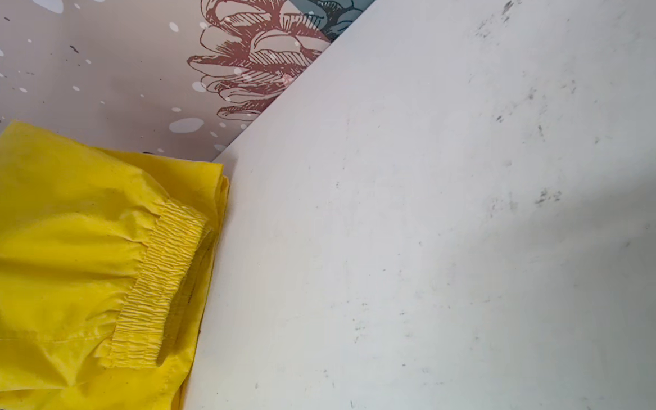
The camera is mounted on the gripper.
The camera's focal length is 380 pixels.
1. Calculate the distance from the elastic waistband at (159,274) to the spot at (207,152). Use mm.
295 millimetres
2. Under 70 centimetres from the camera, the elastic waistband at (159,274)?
yes
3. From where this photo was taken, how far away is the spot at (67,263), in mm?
416 millimetres
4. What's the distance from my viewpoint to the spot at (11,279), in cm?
39.4 centimetres
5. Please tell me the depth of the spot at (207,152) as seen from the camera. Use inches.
26.6 inches
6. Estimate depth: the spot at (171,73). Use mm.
547 millimetres
